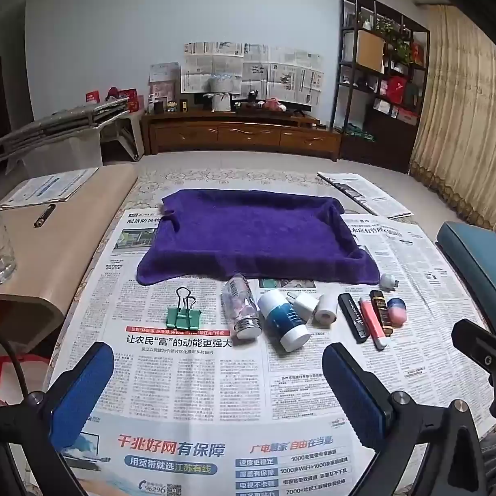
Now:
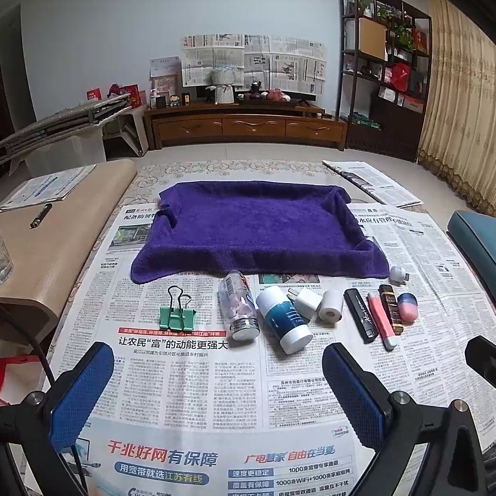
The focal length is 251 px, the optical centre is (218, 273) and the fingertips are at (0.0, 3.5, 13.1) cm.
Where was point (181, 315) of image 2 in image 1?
[188, 315]
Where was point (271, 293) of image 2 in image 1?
[271, 296]
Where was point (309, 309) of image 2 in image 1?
[307, 311]
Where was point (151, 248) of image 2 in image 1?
[156, 252]
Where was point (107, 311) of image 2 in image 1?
[114, 311]
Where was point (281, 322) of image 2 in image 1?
[282, 322]
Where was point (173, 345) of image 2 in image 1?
[180, 343]
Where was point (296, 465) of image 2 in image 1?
[298, 454]
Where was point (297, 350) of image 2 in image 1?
[295, 348]
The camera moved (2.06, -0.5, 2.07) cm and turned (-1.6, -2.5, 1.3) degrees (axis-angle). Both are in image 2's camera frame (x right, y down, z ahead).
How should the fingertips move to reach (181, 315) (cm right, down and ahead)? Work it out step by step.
In image 1: (188, 315)
Lens distortion: small
Without the rotation = (188, 315) rotated by (1.6, 2.5, -1.3) degrees = (200, 308)
Disparity in x = 200 - 181 = 19 px
Pixels from centre = 200 - 218 = -18 px
Depth = (focal length · move right - pixels from centre · move ahead) / disparity = (251 · 2.06 - (-18) · 2.07) / 19 = (517.06 - (-37.26)) / 19 = 554.32 / 19 = 29.2 cm
Right of the camera = (x - centre x) · depth / focal length = (181 - 218) · 29.2 / 251 = -4.3 cm
Down from the camera = (y - centre y) · depth / focal length = (315 - 273) · 29.2 / 251 = 4.9 cm
From the fingertips = (right, down, depth) - fingertips = (-4.3, 4.9, 29.2) - (0.0, 3.5, 13.1) = (-4.3, 1.4, 16.1) cm
Between the fingers? no
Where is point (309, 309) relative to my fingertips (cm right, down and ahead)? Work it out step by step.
In image 1: (307, 311)
Lens distortion: small
Without the rotation = (307, 311) rotated by (1.6, 2.5, -1.3) degrees = (320, 302)
Disparity in x = 320 - 309 = 11 px
Pixels from centre = 320 - 218 = 102 px
Depth = (focal length · move right - pixels from centre · move ahead) / disparity = (251 · 2.06 - 102 · 2.07) / 11 = (517.06 - 211.14) / 11 = 305.92 / 11 = 27.8 cm
Right of the camera ≈ 10.7 cm
Down from the camera ≈ 4.1 cm
From the fingertips = (right, down, depth) - fingertips = (10.7, 4.1, 27.8) - (0.0, 3.5, 13.1) = (10.7, 0.6, 14.7) cm
Between the fingers? no
